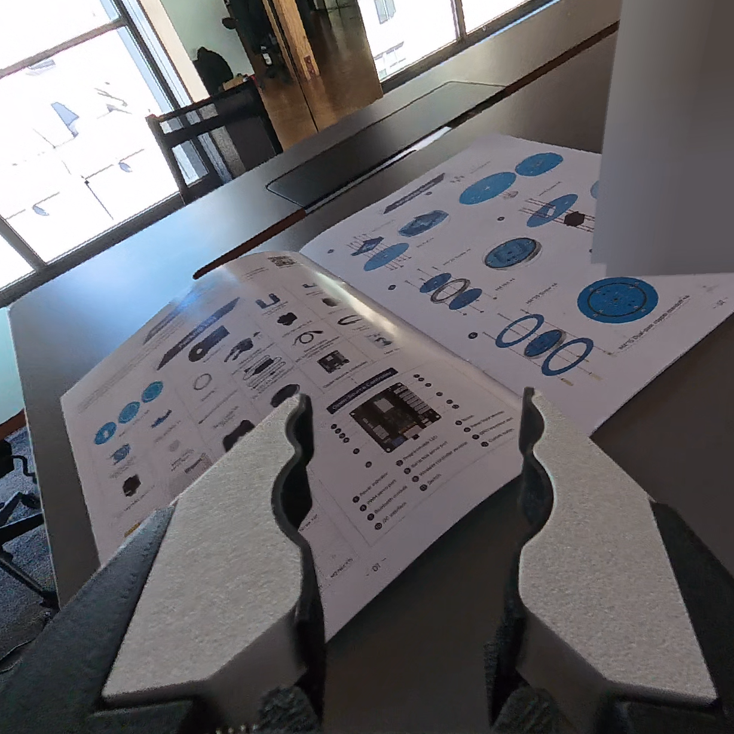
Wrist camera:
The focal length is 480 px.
(1) How far away does the open booklet at (280,361) sit from the point where this was shot? Give it in metres.
Solution: ~0.28m
(2) Which is closest to the camera between the point at (321,243) and the point at (303,103)?
Solution: The point at (321,243)
(3) what is distance of the point at (20,466) to the camera
Give it in metres.
Solution: ~2.45m
(4) Let me know the depth of the point at (648,582). Give it in metres.
Solution: ~0.07m
(5) What's the length of the vector from the point at (303,103) to the open booklet at (280,361)? Give it in metres.
Solution: ~3.10m
(6) From this vantage point, how far off is the point at (74,42)? Give it in metres.
Solution: ~2.95m
(7) How far is the point at (20,466) located from the point at (164,131)? Give it in metres.
Solution: ~1.67m
(8) How far is it from the point at (267,611) over to the point at (648,582)? Give it in metres.
Solution: ~0.06m
